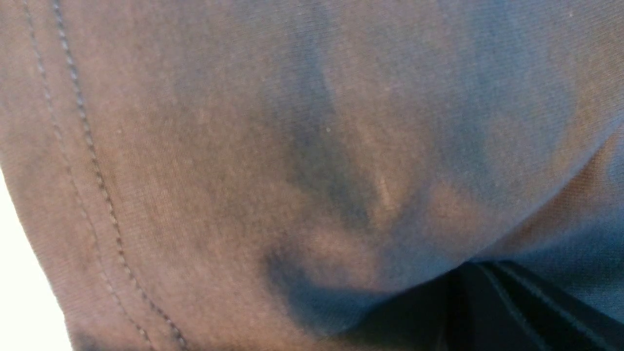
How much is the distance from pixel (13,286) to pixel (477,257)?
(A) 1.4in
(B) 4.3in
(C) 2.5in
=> (B) 4.3in
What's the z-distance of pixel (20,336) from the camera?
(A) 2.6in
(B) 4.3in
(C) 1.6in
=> (B) 4.3in
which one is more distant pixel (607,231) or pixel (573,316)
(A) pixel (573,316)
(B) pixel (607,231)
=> (B) pixel (607,231)
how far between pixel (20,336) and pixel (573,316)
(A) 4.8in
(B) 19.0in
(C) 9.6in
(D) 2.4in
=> (A) 4.8in
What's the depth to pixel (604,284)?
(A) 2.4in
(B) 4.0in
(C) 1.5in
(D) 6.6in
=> (B) 4.0in
